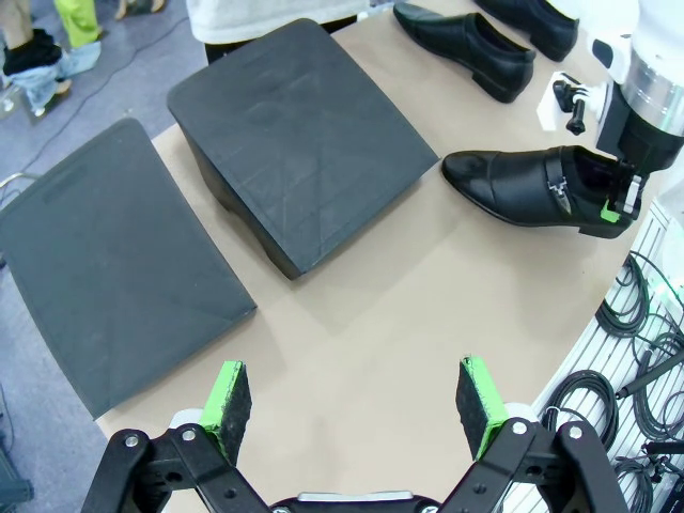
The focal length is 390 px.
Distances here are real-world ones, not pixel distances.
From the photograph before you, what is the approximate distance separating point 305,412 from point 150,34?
2.214 meters

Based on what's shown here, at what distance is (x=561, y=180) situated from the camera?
15.57 inches

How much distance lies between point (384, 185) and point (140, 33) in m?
2.151

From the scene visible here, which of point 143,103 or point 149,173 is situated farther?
point 143,103

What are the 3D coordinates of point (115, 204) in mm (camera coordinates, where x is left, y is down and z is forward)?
(226, -55, 340)

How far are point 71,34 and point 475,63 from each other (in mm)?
2286

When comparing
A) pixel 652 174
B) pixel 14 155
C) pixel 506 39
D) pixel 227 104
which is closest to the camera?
pixel 227 104

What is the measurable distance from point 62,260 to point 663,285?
40.51 inches

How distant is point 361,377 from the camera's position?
408mm

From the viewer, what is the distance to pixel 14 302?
1.212 meters

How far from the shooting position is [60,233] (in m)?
0.322

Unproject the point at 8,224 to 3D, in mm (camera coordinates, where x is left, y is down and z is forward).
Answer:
(361, -37, 304)

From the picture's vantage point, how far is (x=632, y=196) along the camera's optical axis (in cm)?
29.2

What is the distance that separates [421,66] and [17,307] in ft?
5.600

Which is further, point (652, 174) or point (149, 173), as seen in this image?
point (652, 174)

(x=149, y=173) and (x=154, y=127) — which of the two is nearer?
(x=149, y=173)

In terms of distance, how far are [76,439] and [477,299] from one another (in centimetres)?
145.4

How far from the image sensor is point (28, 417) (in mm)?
1075

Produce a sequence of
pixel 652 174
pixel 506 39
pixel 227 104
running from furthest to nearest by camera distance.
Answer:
1. pixel 652 174
2. pixel 506 39
3. pixel 227 104

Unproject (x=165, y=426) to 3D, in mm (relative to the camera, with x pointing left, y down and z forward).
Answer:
(195, 186, 370)

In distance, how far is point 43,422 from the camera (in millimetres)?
1080

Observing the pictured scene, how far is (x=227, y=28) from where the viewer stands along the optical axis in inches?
19.27

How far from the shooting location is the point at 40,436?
41.74 inches
